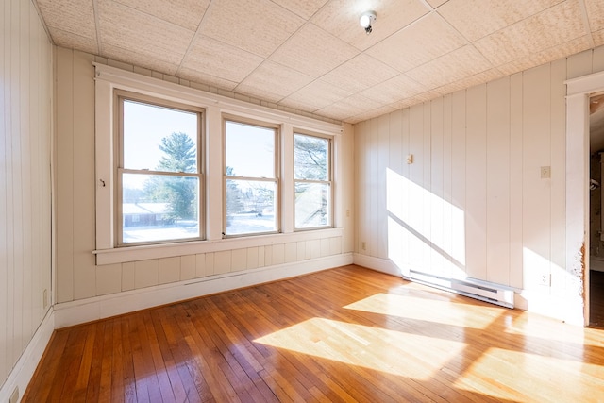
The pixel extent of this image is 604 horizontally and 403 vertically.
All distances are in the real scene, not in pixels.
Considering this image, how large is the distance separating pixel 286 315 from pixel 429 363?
1339mm

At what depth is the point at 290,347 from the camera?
202 centimetres

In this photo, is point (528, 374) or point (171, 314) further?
point (171, 314)

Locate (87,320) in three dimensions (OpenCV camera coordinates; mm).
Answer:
(-2045, 1132, 2400)

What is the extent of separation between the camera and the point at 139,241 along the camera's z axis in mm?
2748

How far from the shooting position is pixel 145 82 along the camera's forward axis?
268 centimetres

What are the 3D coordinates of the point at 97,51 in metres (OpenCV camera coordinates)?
(-1.94, -1.43, 2.40)

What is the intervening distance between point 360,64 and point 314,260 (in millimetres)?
2873

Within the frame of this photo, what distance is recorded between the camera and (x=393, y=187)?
13.1 feet

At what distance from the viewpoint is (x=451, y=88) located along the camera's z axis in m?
3.16

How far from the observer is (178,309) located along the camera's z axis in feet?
8.99

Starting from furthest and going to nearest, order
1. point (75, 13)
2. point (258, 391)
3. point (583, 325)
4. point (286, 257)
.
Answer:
1. point (286, 257)
2. point (583, 325)
3. point (75, 13)
4. point (258, 391)

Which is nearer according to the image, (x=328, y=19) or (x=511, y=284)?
(x=328, y=19)

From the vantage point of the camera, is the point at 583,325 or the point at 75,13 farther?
the point at 583,325

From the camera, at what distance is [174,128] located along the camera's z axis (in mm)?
2980

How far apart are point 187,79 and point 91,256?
2.14m

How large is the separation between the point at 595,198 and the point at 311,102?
207 inches

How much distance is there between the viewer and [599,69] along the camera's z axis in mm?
2293

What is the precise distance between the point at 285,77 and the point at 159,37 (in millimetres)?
1281

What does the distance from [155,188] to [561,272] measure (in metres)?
4.31

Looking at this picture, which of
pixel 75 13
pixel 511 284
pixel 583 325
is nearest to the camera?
pixel 75 13

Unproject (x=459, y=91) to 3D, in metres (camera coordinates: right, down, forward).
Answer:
(2.01, -1.41, 3.23)

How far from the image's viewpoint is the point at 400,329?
2.30m
